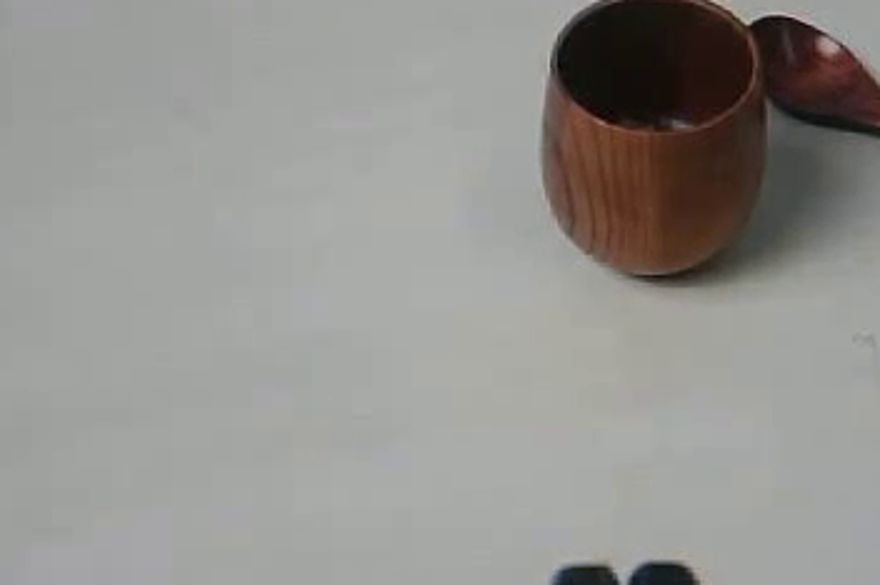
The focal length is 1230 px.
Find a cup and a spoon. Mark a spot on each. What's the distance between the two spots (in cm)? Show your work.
Cup: pixel (643, 206), depth ≈ 38.3 cm
Spoon: pixel (816, 76), depth ≈ 47.5 cm
Difference across the image ≈ 9.1 cm
Depth difference = 47.5 - 38.3 = 9.2 cm
Distance = √(difference across the image² + depth difference²) = √(9.1² + 9.2²) = 12.9 cm
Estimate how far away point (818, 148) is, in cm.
46.8
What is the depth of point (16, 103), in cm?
47.1
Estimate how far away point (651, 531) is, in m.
0.376
